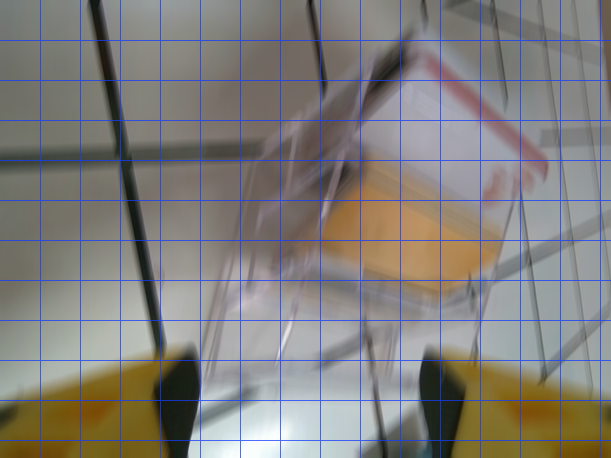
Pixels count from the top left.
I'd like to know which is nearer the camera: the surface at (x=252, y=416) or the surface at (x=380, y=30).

The surface at (x=252, y=416).

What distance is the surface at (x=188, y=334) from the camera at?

Around 14.1 cm.

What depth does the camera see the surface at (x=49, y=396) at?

Around 6.8 cm.

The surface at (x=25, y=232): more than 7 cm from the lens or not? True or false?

True.

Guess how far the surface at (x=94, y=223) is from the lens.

Around 12.4 cm.

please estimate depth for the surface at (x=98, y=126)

Around 12.7 cm.

